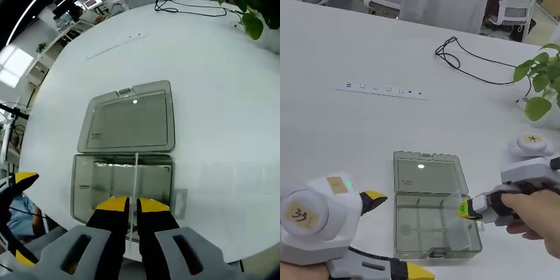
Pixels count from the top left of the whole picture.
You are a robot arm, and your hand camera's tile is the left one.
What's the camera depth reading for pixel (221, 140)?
roughly 16 centimetres
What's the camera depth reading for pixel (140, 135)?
roughly 18 centimetres
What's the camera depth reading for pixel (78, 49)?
roughly 49 centimetres
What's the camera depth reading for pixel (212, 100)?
roughly 17 centimetres
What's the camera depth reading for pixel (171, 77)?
roughly 22 centimetres
